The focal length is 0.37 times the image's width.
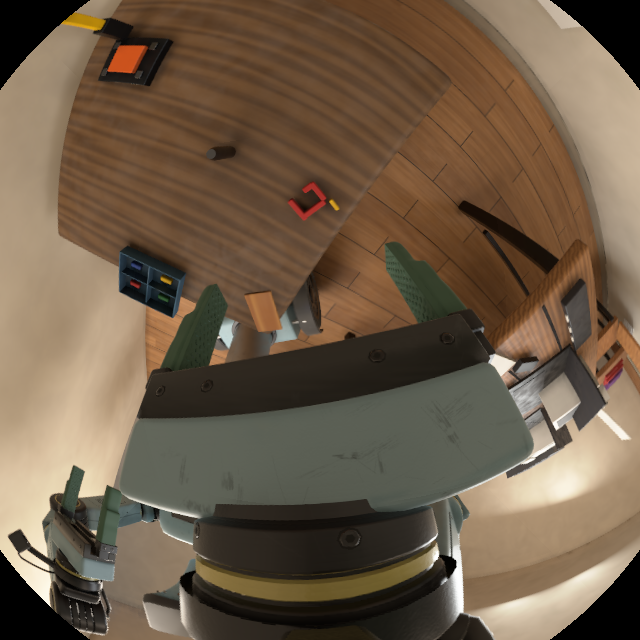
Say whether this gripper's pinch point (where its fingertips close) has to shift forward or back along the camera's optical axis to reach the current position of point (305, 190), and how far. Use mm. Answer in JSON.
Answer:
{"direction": "forward", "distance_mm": 134}

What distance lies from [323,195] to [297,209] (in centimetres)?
4.1

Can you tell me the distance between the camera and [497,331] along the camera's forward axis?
537 mm

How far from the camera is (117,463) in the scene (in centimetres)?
128.0

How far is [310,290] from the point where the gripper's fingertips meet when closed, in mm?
919

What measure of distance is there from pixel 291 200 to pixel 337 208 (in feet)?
0.209

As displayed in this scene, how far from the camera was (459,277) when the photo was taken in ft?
4.022

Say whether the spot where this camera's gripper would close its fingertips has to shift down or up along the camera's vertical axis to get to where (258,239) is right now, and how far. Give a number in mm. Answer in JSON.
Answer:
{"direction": "up", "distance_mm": 94}

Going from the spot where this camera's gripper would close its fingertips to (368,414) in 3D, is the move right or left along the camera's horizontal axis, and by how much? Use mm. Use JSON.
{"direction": "right", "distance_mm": 23}

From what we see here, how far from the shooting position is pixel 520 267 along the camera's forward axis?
115.3 cm

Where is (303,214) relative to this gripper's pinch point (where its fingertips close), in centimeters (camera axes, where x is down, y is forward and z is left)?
(-11.7, 15.6, 1.0)

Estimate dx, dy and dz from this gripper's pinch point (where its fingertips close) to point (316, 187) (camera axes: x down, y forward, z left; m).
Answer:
(-0.146, 0.131, -0.008)

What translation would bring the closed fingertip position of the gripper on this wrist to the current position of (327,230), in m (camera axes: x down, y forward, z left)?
(-0.103, 0.185, -0.024)

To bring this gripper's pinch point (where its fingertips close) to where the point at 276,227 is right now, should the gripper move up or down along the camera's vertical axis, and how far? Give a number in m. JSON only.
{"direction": "up", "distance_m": 0.108}

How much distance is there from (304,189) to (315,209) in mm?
32

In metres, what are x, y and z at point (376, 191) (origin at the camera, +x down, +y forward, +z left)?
(-0.577, 0.939, -0.254)

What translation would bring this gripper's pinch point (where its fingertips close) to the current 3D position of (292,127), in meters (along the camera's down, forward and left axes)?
(-0.219, 0.085, 0.023)

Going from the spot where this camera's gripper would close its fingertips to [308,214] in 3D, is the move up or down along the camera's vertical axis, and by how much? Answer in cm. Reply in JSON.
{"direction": "up", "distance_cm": 11.7}

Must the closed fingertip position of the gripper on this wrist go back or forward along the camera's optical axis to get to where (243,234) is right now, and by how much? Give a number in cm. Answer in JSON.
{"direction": "forward", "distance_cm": 18.5}

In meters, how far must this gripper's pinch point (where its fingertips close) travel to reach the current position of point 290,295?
0.265
